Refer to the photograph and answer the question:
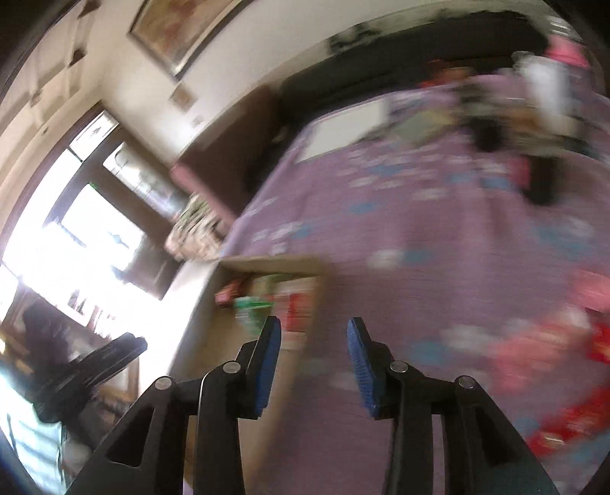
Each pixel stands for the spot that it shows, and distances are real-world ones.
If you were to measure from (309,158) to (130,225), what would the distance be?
290.7 centimetres

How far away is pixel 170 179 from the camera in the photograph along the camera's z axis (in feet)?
8.73

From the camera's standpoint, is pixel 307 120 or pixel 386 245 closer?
pixel 386 245

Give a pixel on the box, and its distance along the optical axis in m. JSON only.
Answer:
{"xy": [275, 263], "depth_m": 0.276}

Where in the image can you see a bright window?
[76, 235]

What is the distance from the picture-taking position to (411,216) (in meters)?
0.24

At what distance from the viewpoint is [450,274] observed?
17.9 centimetres

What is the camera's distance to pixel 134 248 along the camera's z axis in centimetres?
234.3

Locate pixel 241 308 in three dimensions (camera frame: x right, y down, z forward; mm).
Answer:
(-86, 59, 277)

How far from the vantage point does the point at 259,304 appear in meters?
0.27

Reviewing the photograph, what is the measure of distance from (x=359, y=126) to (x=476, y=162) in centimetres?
27.3

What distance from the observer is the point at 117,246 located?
2.15 metres

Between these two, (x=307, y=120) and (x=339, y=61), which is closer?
(x=339, y=61)

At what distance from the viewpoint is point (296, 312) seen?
236 millimetres

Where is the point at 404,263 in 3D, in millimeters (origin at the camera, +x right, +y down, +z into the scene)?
(90, 2, 213)

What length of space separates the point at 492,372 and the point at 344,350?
0.13 metres

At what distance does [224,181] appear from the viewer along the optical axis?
124.8cm

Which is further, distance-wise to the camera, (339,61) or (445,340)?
(339,61)

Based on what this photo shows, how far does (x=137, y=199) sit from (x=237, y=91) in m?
1.88
